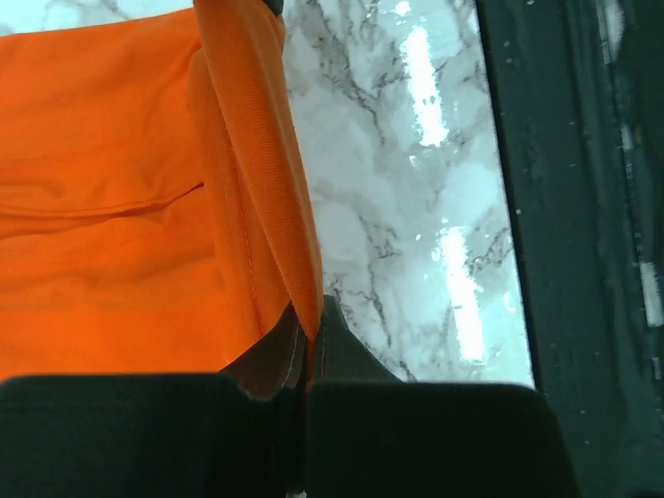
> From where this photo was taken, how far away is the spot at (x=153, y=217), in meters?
roughly 0.222 m
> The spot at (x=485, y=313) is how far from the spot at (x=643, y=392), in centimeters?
roughly 9.8 cm
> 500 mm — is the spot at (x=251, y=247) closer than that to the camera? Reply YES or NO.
YES
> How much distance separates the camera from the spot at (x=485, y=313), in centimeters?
roughly 22.6 cm
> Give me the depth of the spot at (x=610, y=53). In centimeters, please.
roughly 21.2 cm
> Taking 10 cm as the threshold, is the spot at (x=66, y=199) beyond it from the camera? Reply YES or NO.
YES
